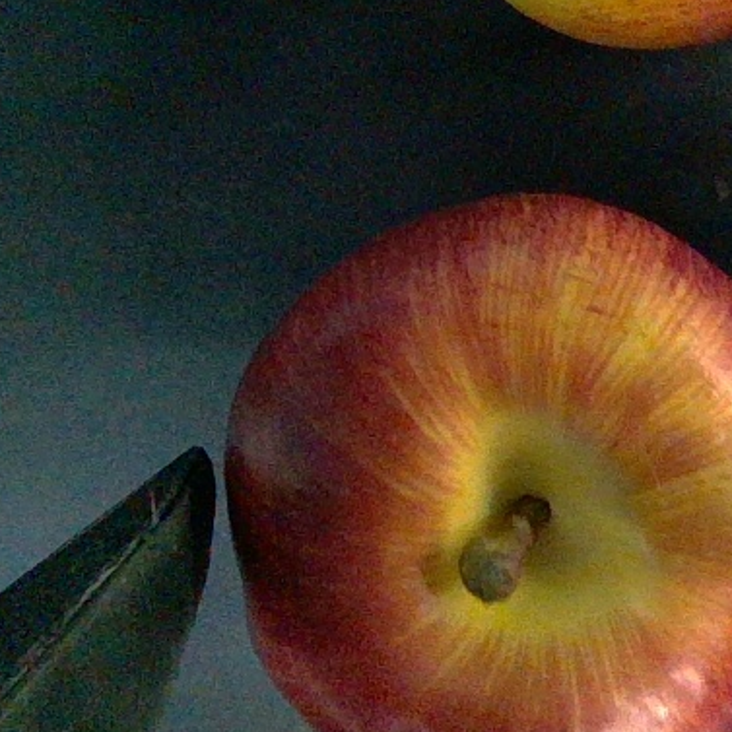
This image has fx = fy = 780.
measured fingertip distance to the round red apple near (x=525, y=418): 0.9 inches
